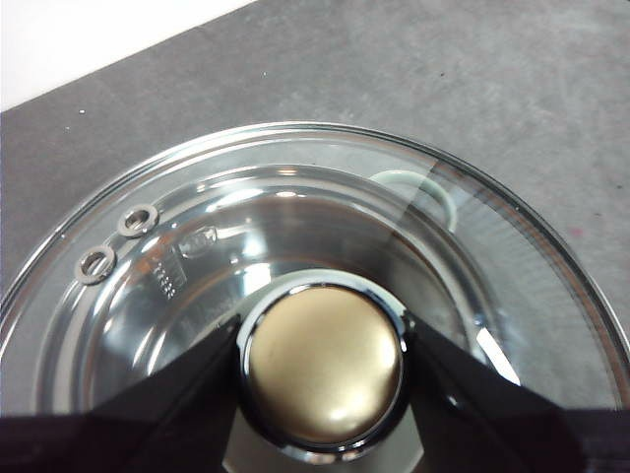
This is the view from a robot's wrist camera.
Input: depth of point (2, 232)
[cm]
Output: about 43.6cm
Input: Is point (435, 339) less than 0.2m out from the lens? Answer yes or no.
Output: yes
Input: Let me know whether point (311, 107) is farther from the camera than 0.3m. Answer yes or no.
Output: yes
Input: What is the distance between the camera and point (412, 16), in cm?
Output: about 66.6cm
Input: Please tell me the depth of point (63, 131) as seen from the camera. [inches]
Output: about 20.2in
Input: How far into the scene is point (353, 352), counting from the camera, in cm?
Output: about 10.5cm
